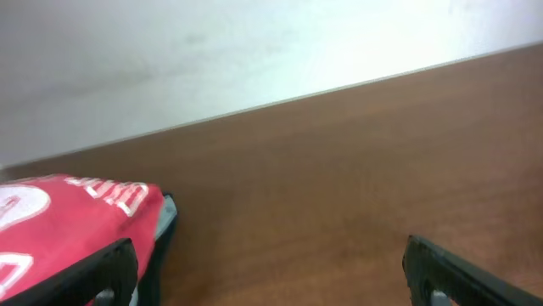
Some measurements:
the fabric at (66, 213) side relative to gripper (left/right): left
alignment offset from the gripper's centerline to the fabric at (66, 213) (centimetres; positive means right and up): -17.3, -7.5
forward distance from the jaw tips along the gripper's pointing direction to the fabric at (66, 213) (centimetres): 11.3
